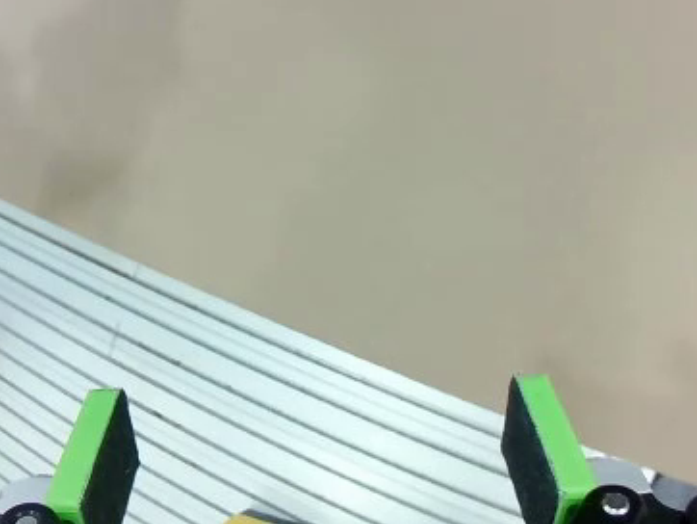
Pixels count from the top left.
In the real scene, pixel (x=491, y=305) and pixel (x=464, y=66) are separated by sixteen centimetres, point to point.
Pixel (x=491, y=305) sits forty-six centimetres from the camera.
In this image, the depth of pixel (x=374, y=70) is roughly forty-eight centimetres.
